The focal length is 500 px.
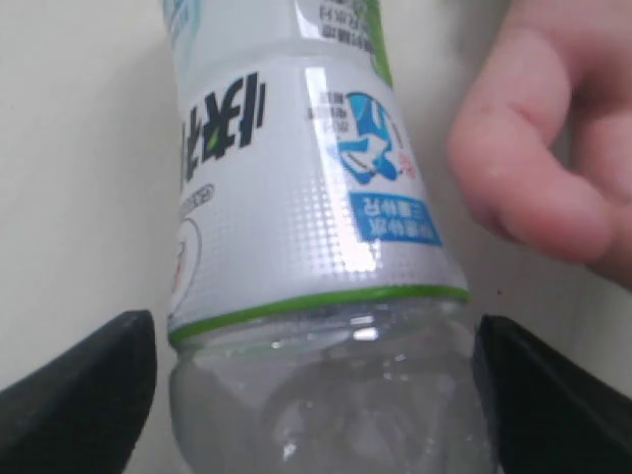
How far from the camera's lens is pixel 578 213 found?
85 mm

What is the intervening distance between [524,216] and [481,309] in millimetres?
82

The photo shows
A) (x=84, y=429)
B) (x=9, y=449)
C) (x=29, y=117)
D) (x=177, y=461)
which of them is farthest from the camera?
(x=29, y=117)

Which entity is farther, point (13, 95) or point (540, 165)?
point (13, 95)

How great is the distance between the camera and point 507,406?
10.5 centimetres

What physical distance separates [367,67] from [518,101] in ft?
0.11

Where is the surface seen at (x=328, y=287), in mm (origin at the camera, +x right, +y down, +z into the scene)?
(2, 9, 87)

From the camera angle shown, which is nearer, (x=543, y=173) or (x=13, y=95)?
(x=543, y=173)

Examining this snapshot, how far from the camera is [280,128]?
0.323ft

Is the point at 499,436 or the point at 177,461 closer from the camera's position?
the point at 499,436

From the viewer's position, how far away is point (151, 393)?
119mm

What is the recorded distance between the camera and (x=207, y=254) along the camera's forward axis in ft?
0.32

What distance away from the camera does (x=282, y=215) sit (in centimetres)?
9.3

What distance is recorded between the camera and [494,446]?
102mm

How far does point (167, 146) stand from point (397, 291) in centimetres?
12.3

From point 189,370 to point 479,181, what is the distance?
0.06 m

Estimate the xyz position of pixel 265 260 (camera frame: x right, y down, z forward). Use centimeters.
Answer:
(-0.9, 0.4, 9.0)

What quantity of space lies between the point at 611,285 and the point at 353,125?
4.60 inches

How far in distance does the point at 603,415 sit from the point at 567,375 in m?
0.01

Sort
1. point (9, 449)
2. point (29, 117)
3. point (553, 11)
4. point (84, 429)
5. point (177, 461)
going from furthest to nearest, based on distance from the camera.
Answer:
point (29, 117) > point (177, 461) > point (553, 11) > point (84, 429) > point (9, 449)

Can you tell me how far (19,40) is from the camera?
0.657 feet

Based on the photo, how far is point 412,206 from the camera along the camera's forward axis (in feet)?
0.33

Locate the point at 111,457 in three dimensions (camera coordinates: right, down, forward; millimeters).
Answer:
(-40, 43, 100)
